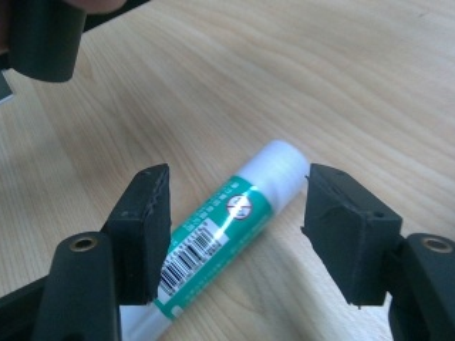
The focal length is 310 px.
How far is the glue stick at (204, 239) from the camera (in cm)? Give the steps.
Physical size ≈ 2.2 cm
Opposite edges: (186, 222), (228, 262)
Apparent size = sqrt((228 - 186)^2 + (262 - 222)^2) = 58 px
Depth = focal length * physical size / apparent size = 310 * 2.2 / 58 = 11.8 cm
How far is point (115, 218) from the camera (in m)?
0.070
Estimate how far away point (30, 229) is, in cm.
15.7
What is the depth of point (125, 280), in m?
0.072
